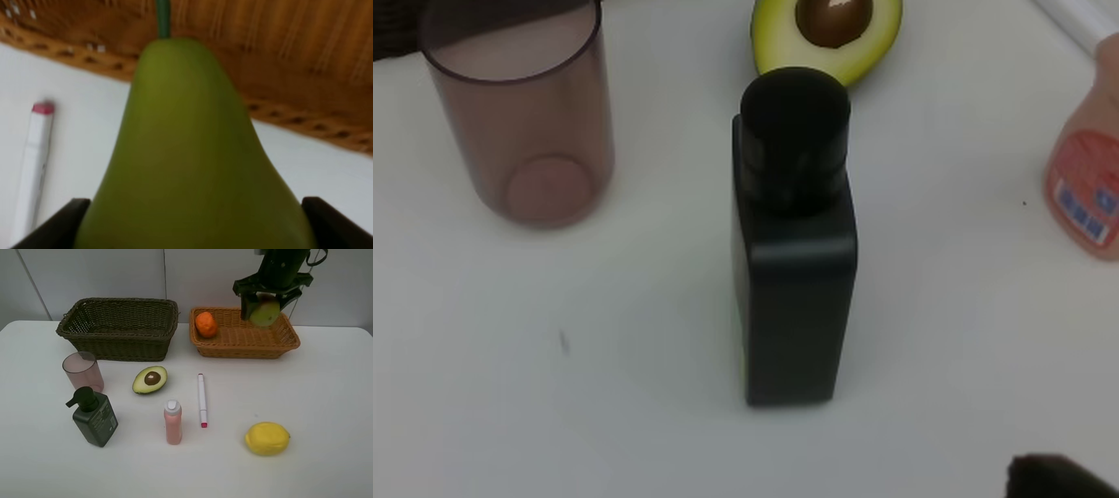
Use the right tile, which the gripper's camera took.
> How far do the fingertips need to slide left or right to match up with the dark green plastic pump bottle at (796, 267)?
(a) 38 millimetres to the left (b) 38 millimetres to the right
b
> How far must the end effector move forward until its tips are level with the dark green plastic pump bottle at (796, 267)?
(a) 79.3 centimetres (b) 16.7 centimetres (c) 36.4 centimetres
b
